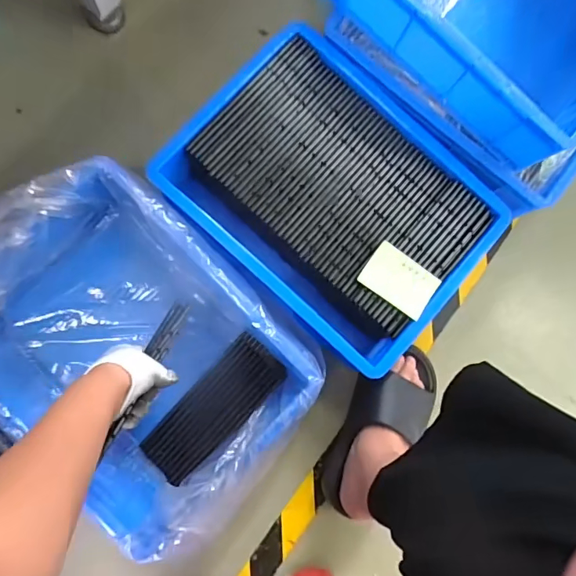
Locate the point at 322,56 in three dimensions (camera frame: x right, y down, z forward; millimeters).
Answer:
(48, -320, 643)

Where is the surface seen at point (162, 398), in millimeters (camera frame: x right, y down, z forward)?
(-179, 158, 656)

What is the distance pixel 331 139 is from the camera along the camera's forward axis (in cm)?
63.5

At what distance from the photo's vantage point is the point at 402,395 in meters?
0.633

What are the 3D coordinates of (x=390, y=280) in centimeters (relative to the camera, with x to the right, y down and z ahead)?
(13.5, -1.0, 60.8)

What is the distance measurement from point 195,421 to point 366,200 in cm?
39.2

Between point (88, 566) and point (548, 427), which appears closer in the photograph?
point (548, 427)

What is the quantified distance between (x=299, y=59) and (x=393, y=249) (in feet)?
0.953

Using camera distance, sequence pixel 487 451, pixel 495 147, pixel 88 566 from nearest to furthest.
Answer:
pixel 487 451 → pixel 88 566 → pixel 495 147

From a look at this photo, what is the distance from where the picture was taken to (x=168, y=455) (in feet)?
2.100

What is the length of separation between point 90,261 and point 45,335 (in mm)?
119

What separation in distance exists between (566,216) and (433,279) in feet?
1.778

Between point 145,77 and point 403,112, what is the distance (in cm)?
38.9

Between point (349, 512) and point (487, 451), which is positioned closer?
point (487, 451)

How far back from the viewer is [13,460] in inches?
12.18

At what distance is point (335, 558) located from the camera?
0.671 m

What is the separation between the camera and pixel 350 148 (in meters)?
0.639

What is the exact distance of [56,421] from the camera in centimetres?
34.6

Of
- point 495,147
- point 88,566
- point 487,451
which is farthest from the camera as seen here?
point 495,147

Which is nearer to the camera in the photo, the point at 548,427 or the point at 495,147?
the point at 548,427

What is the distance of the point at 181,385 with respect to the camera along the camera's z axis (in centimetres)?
65.6

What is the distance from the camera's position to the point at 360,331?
0.675 metres

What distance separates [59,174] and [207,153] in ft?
0.594
